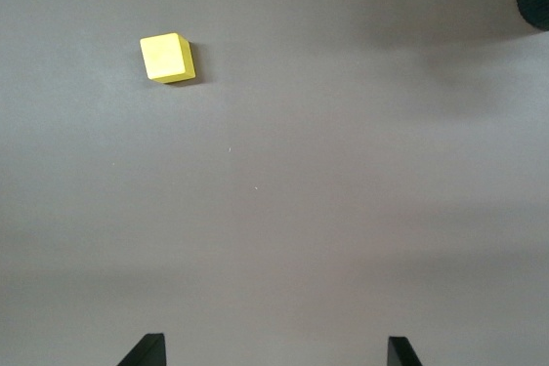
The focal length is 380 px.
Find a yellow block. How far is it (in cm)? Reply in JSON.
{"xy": [167, 55], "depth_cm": 47.2}
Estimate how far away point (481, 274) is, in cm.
58.4
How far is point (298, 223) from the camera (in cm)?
56.8
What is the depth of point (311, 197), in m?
0.559
